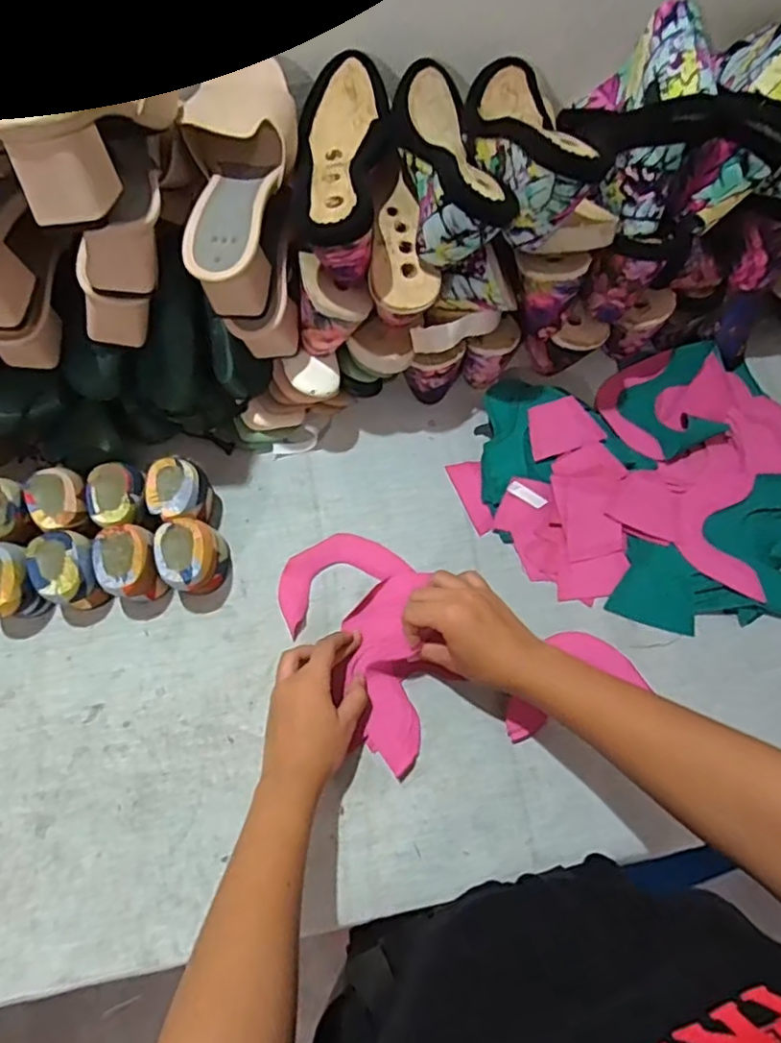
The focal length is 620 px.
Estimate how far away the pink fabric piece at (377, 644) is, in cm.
55.9
